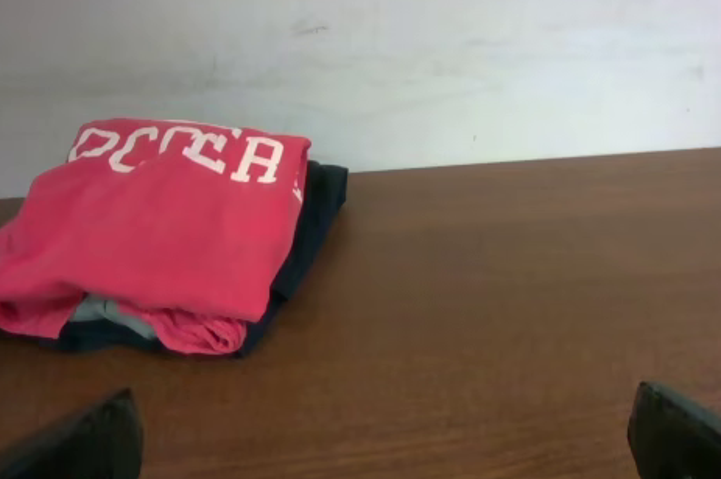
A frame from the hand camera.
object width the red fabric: 20.0 cm.
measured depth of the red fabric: 34.3 cm.
